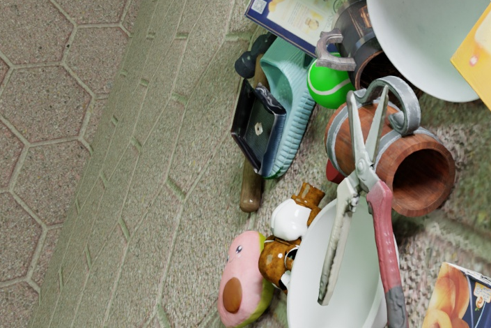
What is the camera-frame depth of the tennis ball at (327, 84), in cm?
73.4
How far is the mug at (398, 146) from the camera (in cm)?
55.9
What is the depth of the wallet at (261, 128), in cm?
82.4
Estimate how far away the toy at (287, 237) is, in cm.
68.3
